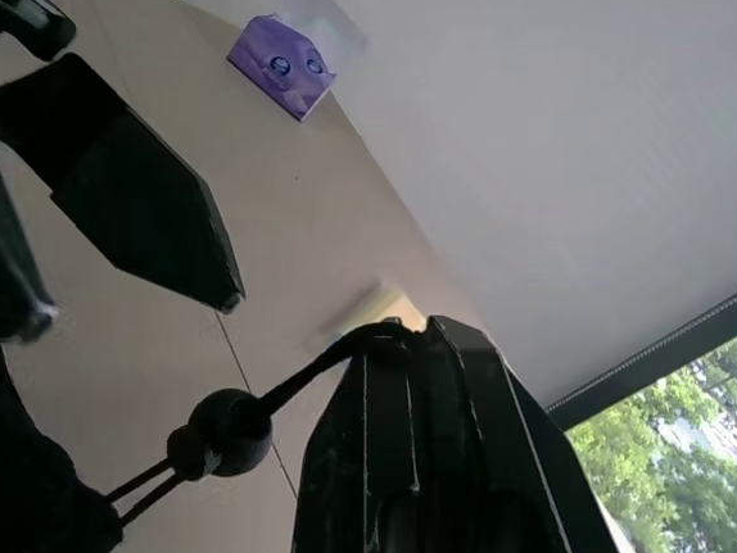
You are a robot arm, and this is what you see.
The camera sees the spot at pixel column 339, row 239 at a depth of 21.3 in.
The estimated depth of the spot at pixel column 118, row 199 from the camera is 4.6 in.
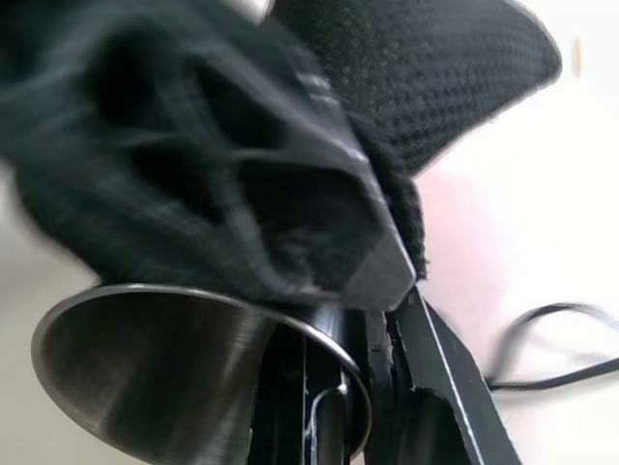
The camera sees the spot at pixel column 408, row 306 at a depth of 2.7 in.
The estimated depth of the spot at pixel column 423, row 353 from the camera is 2.4 in.
